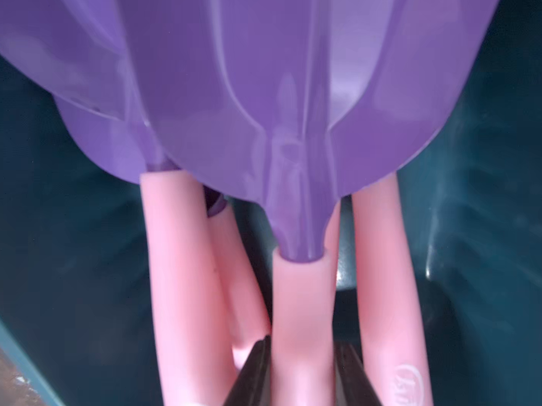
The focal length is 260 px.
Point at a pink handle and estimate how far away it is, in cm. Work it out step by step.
Location: (391, 326)
Endpoints: (358, 309), (418, 301)
Span in the image = √((418 − 358)² + (309 − 301)²) = 61 px
True span ≈ 2.2 cm
Depth = focal length × true span ÷ span in the image = 260 × 2.2 ÷ 61 = 9.4 cm
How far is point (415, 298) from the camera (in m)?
0.096
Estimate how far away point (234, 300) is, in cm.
10.9
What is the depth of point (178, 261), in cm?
7.8
